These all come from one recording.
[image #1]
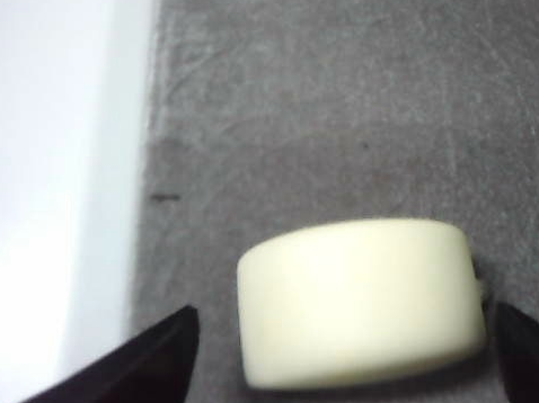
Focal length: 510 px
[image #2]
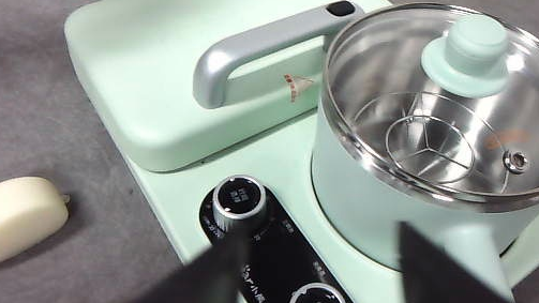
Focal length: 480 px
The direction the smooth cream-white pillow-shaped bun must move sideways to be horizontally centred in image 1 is left.
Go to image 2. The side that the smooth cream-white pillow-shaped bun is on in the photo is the left.
